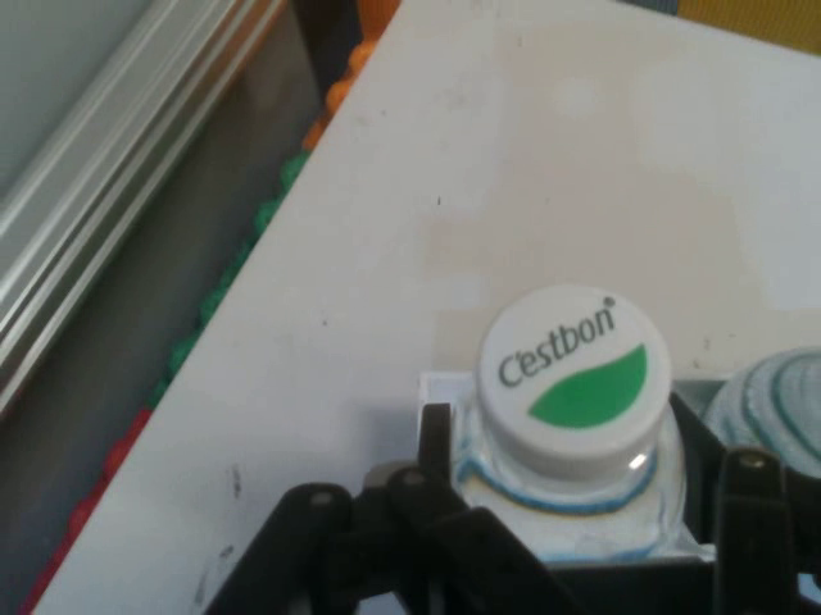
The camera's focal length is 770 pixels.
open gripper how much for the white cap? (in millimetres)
35 mm
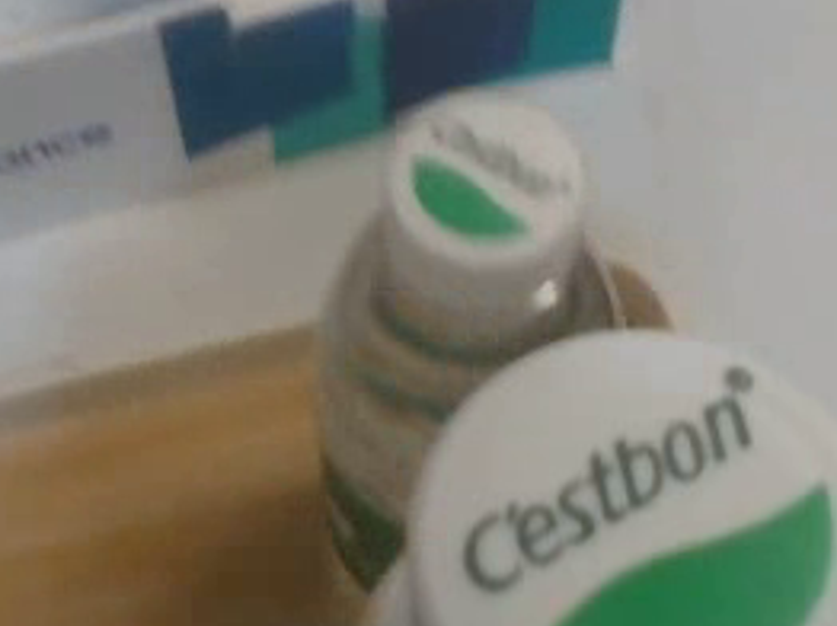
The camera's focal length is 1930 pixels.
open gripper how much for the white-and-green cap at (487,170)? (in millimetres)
31 mm
